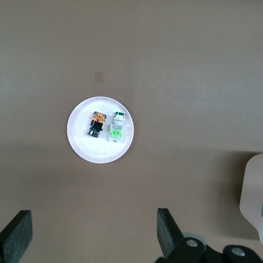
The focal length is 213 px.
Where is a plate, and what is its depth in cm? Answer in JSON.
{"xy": [91, 150], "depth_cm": 60.8}
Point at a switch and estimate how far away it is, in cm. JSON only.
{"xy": [96, 124], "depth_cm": 57.3}
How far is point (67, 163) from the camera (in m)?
0.616
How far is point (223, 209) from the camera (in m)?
0.613
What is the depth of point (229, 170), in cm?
60.1
